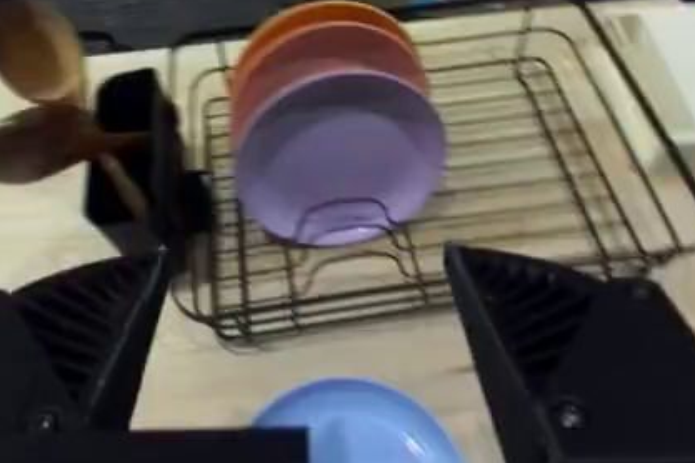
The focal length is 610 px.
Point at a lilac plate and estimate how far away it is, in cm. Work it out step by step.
Position in the image: (342, 149)
Opposite edges: (237, 158), (444, 158)
Apparent size = 444 − 237 = 207 px
Real size ≈ 17.2 cm
Depth = focal length × real size ÷ apparent size = 610 × 17.2 ÷ 207 = 50.7 cm
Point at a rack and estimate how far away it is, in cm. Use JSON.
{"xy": [549, 194], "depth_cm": 57.5}
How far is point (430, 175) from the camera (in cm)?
52.1
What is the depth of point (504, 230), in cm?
55.6
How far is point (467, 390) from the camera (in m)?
0.480
